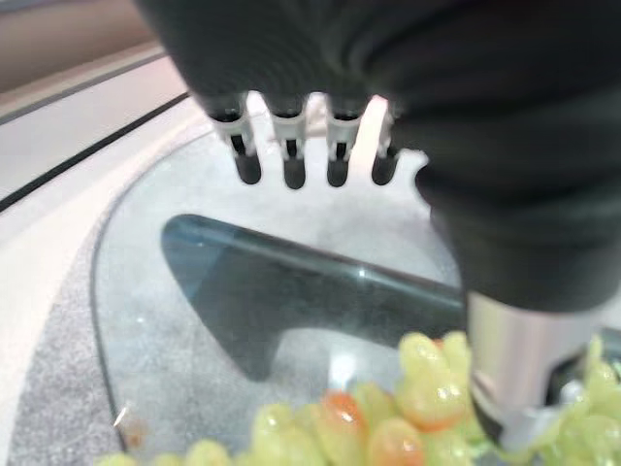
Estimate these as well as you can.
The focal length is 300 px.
distant one of pixel (367, 407), pixel (138, 440) - pixel (138, 440)
measured depth of pixel (86, 145) - 109.4 centimeters
pixel (487, 391) z-depth - 7.5 centimeters
